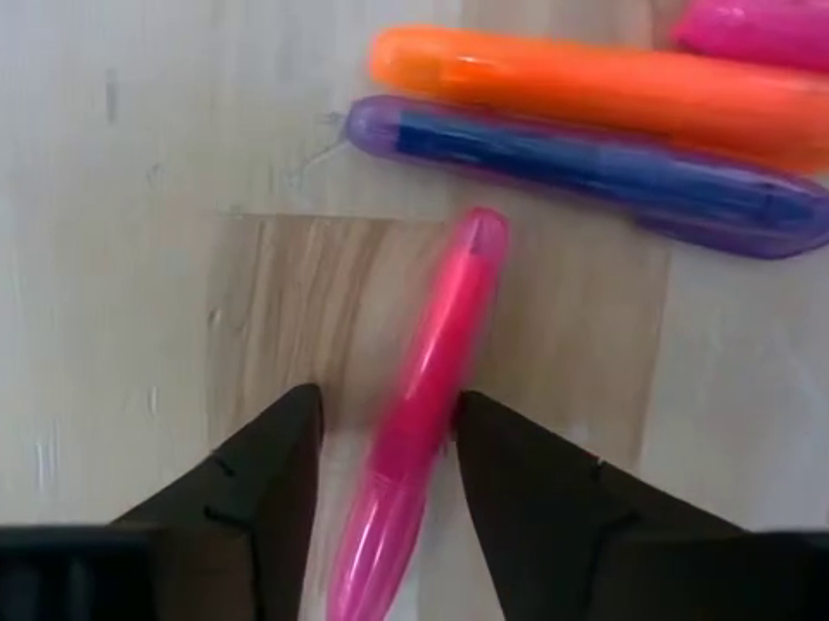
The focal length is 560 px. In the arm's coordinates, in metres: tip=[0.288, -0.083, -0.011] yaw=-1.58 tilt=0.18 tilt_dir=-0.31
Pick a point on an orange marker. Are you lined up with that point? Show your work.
Orange marker: pixel (608, 87)
Spot straight below the gripper: (388, 413)
Error right in the image ≈ 0.027 m
Error up in the image ≈ 0.055 m
Image right, in the arm's axes = (cos(yaw), sin(yaw)) = (cos(-1.58), sin(-1.58)) = (-0.009, -1.000)
Image up, in the arm's axes = (-sin(yaw), cos(yaw)) = (1.000, -0.009)
Move = error right × image right + error up × image up = 0.027 × (-0.009, -1.000) + 0.055 × (1.000, -0.009) = (0.055, -0.027) m
New position = tip + move = (0.288, -0.083) + (0.055, -0.027) = (0.343, -0.110) m
Length of the move = √(0.055² + (-0.027)²) = 0.061 m
Lined up (within 0.02 m)? 0.061 ≥ 0.02, so no
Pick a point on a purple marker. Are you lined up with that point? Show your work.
Purple marker: pixel (608, 164)
Spot straight below the gripper: (388, 413)
Error right in the image ≈ 0.028 m
Error up in the image ≈ 0.045 m
Image right, in the arm's axes = (cos(yaw), sin(yaw)) = (cos(-1.58), sin(-1.58)) = (-0.009, -1.000)
Image up, in the arm's axes = (-sin(yaw), cos(yaw)) = (1.000, -0.009)
Move = error right × image right + error up × image up = 0.028 × (-0.009, -1.000) + 0.045 × (1.000, -0.009) = (0.045, -0.028) m
New position = tip + move = (0.288, -0.083) + (0.045, -0.028) = (0.333, -0.111) m
Length of the move = √(0.045² + (-0.028)²) = 0.053 m
Lined up (within 0.02 m)? 0.053 ≥ 0.02, so no
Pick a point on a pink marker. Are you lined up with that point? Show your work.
Pink marker: pixel (432, 373)
Spot straight below the gripper: (388, 413)
Error right in the image ≈ 0.004 m
Error up in the image ≈ 0.014 m
Image right, in the arm's axes = (cos(yaw), sin(yaw)) = (cos(-1.58), sin(-1.58)) = (-0.009, -1.000)
Image up, in the arm's axes = (-sin(yaw), cos(yaw)) = (1.000, -0.009)
Move = error right × image right + error up × image up = 0.004 × (-0.009, -1.000) + 0.014 × (1.000, -0.009) = (0.014, -0.004) m
New position = tip + move = (0.288, -0.083) + (0.014, -0.004) = (0.302, -0.087) m
Length of the move = √(0.014² + (-0.004)²) = 0.015 m
Lined up (within 0.02 m)? 0.015 < 0.02, so yes
